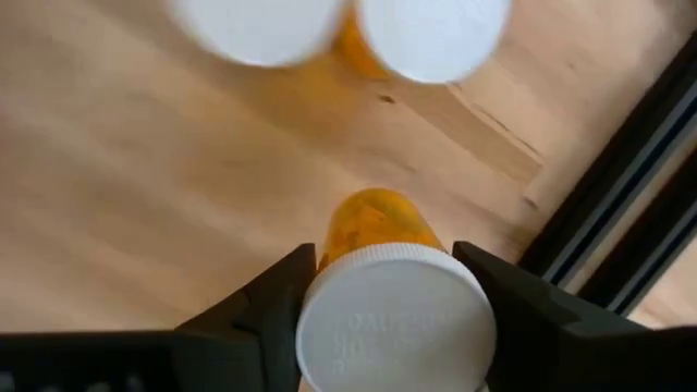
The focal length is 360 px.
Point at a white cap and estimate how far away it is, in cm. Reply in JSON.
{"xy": [398, 325], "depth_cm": 7.4}
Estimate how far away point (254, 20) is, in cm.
9.2
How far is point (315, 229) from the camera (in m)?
0.187
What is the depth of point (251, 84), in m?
0.159
